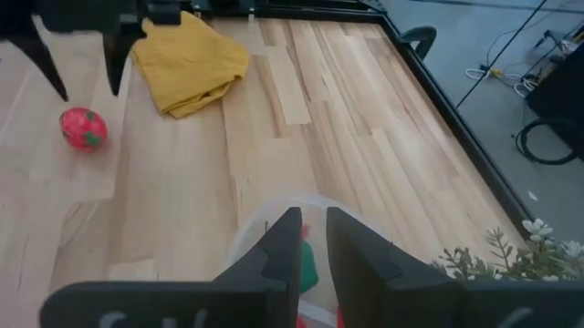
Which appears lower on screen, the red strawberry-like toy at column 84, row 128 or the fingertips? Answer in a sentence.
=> The fingertips are lower in the picture.
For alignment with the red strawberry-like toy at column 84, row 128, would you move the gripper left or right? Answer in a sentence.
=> Compared with the jaws, the red strawberry-like toy at column 84, row 128 is off to the left.
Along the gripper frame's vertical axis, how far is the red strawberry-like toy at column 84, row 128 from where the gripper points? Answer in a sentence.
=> The TCP, moving up or down in the gripper's own frame to center on the red strawberry-like toy at column 84, row 128, needs to go 2.4 cm down.
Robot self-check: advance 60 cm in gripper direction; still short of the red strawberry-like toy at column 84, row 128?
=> No
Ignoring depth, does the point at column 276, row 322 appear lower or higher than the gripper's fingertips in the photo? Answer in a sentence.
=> In the photo, the point at column 276, row 322 appears lower than the gripper's fingertips.
